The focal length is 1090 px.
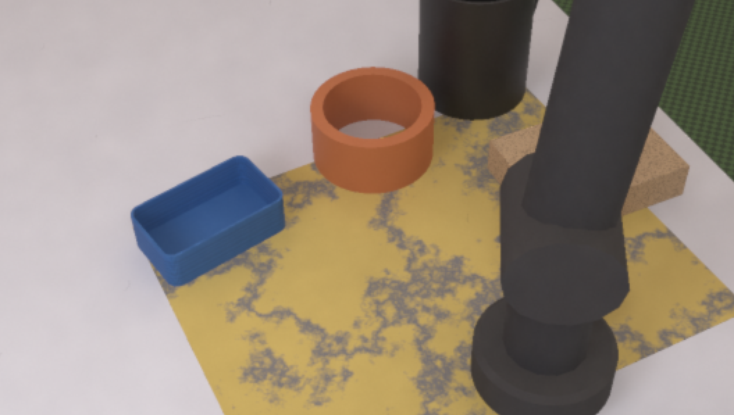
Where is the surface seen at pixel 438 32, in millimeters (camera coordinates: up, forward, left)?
(136, 848, -55)

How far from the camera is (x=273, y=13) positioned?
100.8cm

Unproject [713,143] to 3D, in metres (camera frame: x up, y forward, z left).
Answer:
(0.116, 2.006, -0.621)

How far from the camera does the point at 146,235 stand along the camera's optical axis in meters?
0.769

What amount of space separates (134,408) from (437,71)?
1.178ft

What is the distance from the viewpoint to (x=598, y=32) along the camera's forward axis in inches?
19.68

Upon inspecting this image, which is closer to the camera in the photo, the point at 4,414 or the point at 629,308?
the point at 4,414

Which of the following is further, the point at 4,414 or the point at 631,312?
the point at 631,312

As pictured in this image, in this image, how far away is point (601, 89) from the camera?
51.9cm

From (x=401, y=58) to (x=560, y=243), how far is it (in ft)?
1.352

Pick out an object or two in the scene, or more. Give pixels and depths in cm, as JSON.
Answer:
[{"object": "tray", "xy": [205, 217], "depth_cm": 82.1}, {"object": "mug", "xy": [473, 35], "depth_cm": 83.5}]

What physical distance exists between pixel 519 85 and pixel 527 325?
29.4 centimetres

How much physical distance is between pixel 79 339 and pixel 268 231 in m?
0.156

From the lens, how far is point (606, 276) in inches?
23.37

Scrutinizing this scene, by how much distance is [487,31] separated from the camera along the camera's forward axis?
0.832m

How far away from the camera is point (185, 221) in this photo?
2.683 ft

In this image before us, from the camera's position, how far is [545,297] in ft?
2.002
